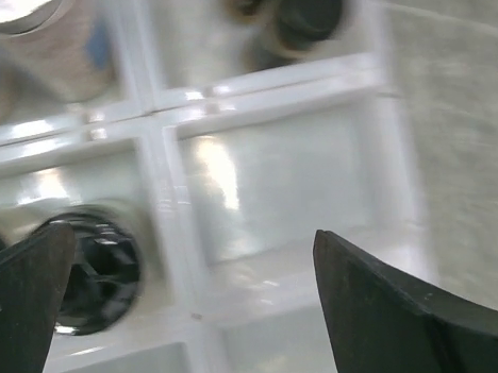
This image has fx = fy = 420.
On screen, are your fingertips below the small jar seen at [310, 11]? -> Yes.
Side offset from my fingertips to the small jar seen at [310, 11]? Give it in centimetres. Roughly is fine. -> Close to 6 centimetres right.
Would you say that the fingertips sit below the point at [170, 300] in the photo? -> No.
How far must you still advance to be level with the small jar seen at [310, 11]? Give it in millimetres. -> 128 millimetres forward.
